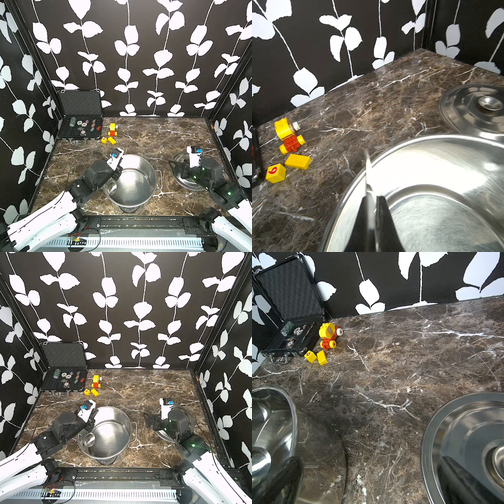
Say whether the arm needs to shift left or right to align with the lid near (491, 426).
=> Right.
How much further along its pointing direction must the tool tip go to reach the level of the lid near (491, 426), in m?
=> 0.130 m.
